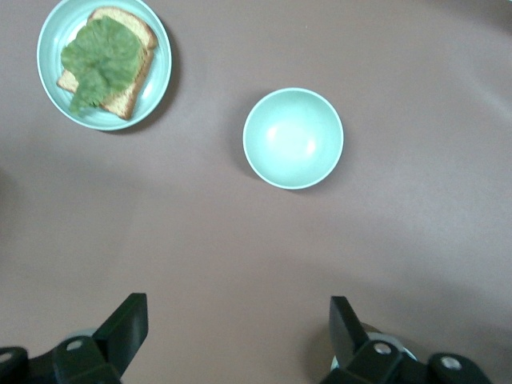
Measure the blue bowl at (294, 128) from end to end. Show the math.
Physical size ≈ 13.6 cm
Edges: (293, 88), (293, 189)
Size in the image = 189 - 88 = 101 px
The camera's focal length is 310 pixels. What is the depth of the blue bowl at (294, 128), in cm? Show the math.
Distance from the camera = focal length * physical size / size in the image = 310 * 13.6 / 101 = 41.7 cm
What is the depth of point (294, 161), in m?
0.463
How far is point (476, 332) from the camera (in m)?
0.490
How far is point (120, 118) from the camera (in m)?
0.470
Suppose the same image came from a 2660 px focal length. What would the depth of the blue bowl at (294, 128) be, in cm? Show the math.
Distance from the camera = focal length * physical size / size in the image = 2660 * 13.6 / 101 = 358.2 cm
